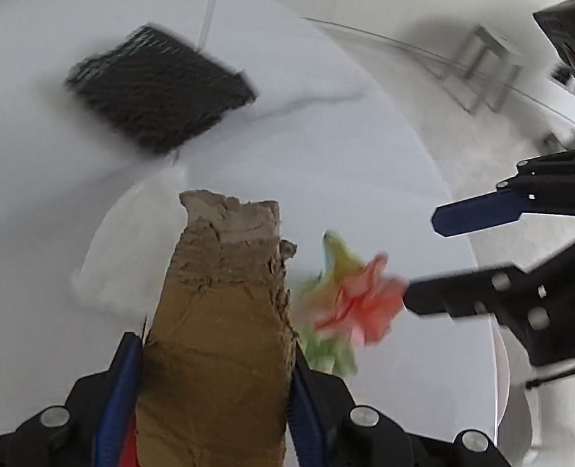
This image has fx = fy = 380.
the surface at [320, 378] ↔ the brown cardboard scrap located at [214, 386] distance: 2.8 cm
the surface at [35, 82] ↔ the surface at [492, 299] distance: 36.6 cm
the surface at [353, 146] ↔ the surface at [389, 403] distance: 19.7 cm
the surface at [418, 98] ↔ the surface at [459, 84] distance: 49.2 cm
